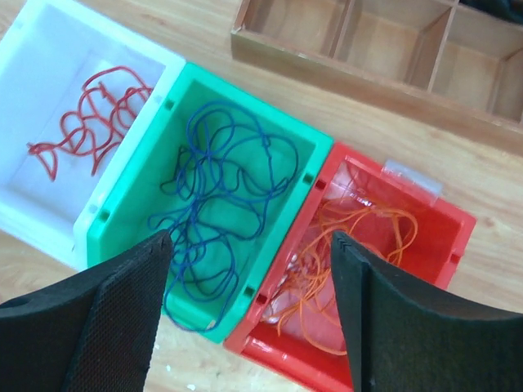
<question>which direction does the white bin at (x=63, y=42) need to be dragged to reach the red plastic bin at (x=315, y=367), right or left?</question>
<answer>right</answer>
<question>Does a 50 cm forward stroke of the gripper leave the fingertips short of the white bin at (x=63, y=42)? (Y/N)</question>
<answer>N</answer>
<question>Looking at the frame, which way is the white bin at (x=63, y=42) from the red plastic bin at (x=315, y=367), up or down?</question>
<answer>up</answer>
